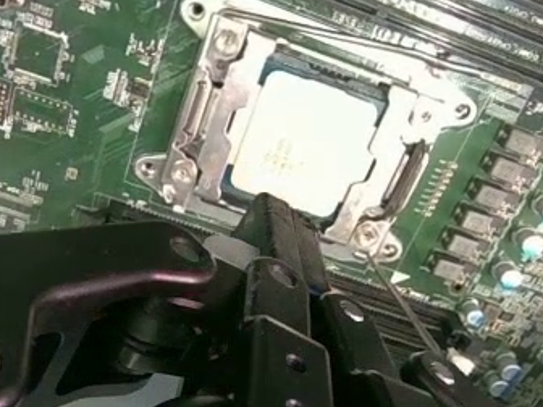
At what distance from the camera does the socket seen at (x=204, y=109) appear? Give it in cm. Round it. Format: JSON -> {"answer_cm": 22}
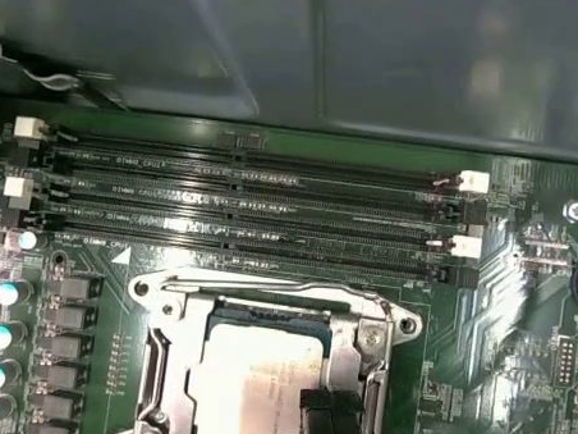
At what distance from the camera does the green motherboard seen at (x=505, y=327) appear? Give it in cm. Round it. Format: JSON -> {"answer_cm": 17}
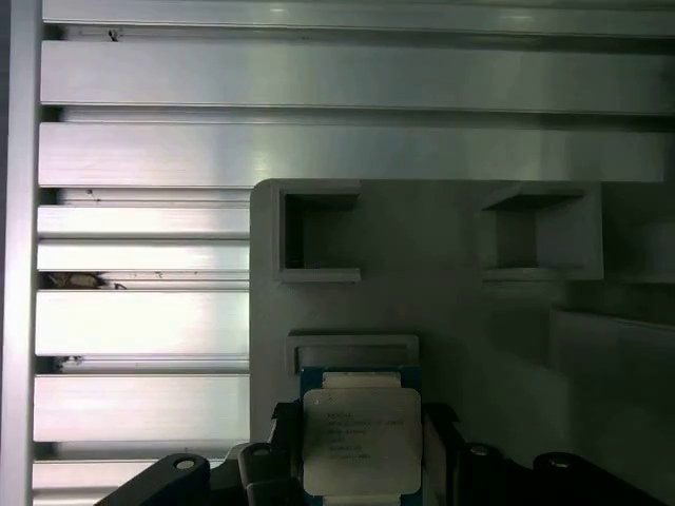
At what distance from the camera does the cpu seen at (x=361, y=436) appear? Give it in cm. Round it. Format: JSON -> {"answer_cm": 14}
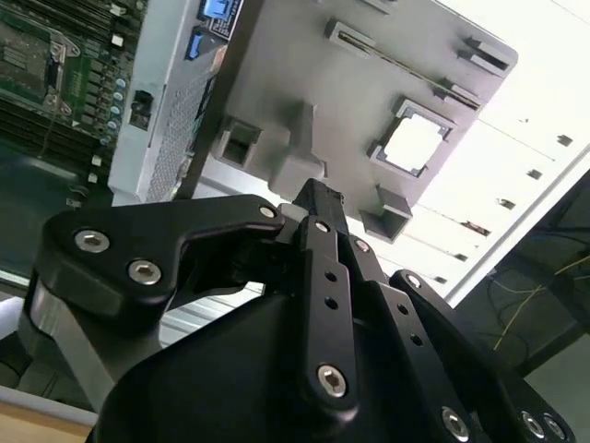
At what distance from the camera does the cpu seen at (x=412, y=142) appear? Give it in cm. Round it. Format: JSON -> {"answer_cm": 34}
